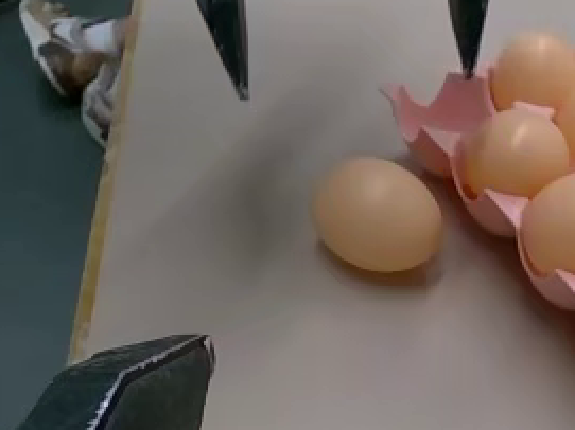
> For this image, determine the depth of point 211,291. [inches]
That's 11.7 in.
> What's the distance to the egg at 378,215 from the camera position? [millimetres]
Looks like 290 mm.
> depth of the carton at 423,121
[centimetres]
Estimated at 35.8 cm.
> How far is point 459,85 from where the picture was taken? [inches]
Maybe 14.2 in.
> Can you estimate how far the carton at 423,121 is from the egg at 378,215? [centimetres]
About 8.3 cm, straight-line.
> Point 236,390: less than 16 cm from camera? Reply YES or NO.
NO.
